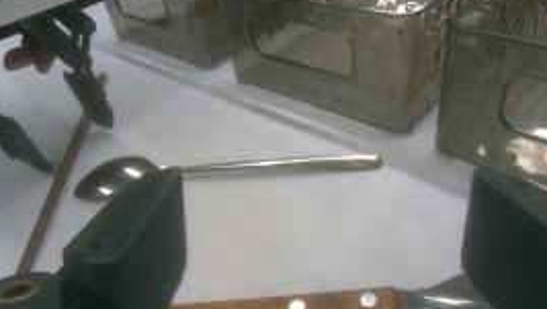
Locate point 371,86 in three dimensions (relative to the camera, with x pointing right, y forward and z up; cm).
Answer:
(5.7, 26.0, 3.9)

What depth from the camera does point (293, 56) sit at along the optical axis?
12.07 inches

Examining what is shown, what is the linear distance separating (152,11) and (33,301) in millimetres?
359

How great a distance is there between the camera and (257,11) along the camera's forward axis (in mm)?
292

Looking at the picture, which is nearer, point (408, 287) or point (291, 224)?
point (408, 287)

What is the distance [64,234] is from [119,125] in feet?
0.342

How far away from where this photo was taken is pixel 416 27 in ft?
0.764

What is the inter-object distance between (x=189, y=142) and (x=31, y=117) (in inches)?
5.80

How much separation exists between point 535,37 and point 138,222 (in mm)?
341

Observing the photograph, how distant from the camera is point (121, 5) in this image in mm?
414

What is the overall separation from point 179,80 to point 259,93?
3.00 inches

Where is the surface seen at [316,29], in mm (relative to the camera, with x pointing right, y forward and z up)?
(28, 294, 82)

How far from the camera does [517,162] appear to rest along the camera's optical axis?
0.217 metres

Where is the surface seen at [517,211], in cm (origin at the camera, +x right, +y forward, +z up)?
(4.7, 8.4, -1.1)

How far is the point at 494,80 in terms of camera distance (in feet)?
0.668

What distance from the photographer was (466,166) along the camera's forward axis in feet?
0.793

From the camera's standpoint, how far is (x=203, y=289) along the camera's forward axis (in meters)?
0.203

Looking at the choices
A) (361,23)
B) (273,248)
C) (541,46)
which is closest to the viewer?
(541,46)

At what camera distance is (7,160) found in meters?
0.311

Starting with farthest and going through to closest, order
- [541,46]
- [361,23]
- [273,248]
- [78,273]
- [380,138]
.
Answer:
1. [380,138]
2. [361,23]
3. [273,248]
4. [541,46]
5. [78,273]

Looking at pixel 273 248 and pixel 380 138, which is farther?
pixel 380 138

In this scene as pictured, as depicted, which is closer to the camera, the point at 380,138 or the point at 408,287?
the point at 408,287

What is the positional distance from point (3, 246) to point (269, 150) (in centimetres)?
15.8
